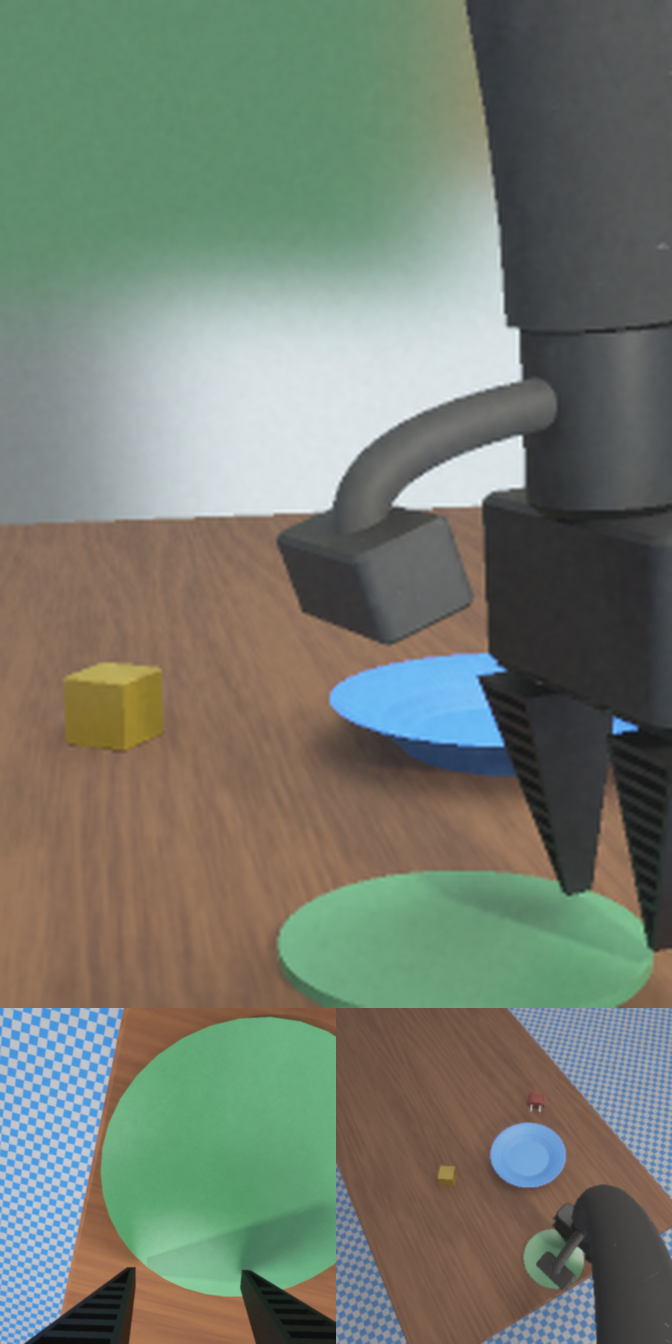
**Question:** Which is at a greater distance from the camera, the surface at (61,1203) or the coaster at (245,1156)?
[1] the coaster at (245,1156) [2] the surface at (61,1203)
**Answer:** 2

**Question:** What's the camera depth reading for the surface at (95,1235)?
[1] 8 cm [2] 12 cm
**Answer:** 2

**Question:** From the coaster at (245,1156), how far is the surface at (67,1135)?
[1] 42 cm [2] 79 cm
**Answer:** 2

**Question:** Which is farther from the spot the photo was taken from, the surface at (96,1009) or the surface at (42,1186)?
[1] the surface at (96,1009) [2] the surface at (42,1186)
**Answer:** 2

**Question:** How far back from the lens is the surface at (67,1135)?
[1] 53 cm [2] 82 cm [3] 126 cm
**Answer:** 2

**Question:** For this image, determine the depth of the surface at (92,1211).
[1] 22 cm [2] 44 cm [3] 11 cm [4] 86 cm
**Answer:** 3

